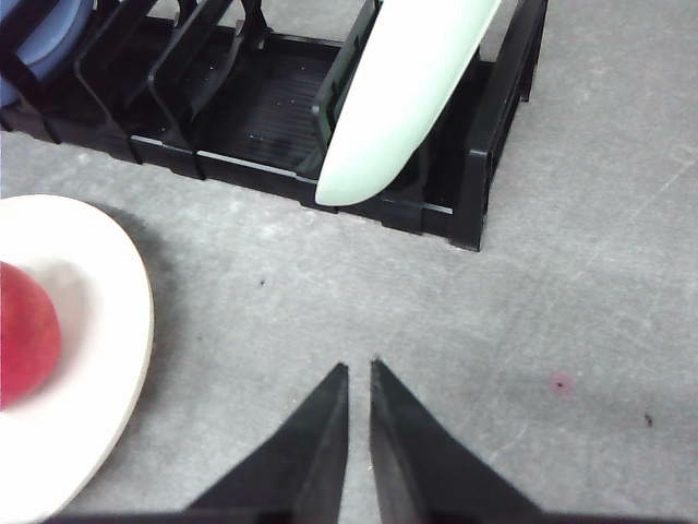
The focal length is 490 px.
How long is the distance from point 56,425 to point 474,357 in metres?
0.215

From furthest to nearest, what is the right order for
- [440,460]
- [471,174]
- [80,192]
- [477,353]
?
1. [80,192]
2. [477,353]
3. [471,174]
4. [440,460]

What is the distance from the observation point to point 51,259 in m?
0.302

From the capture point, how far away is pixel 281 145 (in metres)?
0.306

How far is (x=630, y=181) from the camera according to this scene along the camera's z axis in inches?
10.30

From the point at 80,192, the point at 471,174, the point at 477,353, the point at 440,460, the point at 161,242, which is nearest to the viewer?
the point at 440,460

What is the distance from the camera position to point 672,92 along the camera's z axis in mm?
282

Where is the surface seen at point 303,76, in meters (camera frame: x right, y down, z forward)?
(-0.036, -0.122, 0.329)

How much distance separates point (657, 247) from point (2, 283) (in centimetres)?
31.5

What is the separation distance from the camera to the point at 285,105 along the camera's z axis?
12.63 inches

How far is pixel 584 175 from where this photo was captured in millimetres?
268

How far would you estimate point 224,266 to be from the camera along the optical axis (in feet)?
0.918

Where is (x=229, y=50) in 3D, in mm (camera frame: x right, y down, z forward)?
(-82, -133, 315)

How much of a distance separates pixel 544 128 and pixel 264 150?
0.549 feet

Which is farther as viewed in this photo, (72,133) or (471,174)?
(72,133)

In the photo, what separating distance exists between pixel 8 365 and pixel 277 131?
0.623ft

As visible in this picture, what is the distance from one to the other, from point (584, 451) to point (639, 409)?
31mm

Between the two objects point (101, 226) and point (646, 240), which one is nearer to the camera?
point (646, 240)

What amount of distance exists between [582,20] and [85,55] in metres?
0.297

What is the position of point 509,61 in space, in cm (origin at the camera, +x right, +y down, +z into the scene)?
(6.5, -8.5, 21.2)

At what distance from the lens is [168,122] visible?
32.2 cm

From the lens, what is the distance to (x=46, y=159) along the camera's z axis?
0.341 m

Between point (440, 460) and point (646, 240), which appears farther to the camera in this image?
point (646, 240)
